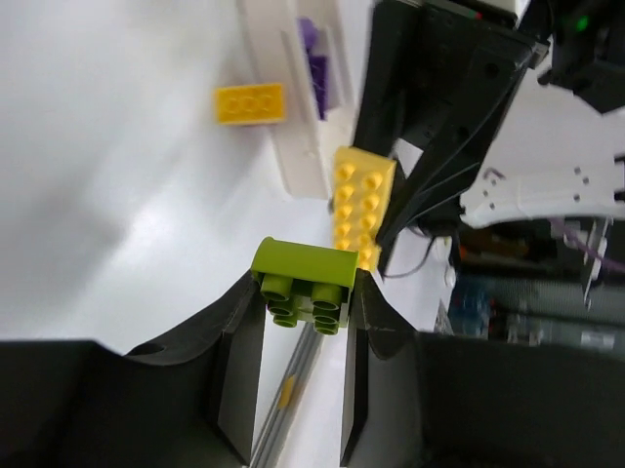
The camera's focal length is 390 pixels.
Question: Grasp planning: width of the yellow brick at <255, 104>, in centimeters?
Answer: 3.3 centimeters

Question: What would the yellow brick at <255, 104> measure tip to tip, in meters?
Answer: 0.063 meters

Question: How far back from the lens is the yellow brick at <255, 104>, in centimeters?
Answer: 34.1 centimeters

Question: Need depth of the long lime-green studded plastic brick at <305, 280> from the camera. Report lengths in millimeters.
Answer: 123 millimeters

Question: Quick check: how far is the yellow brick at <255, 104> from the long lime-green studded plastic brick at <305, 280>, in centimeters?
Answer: 26.0 centimeters

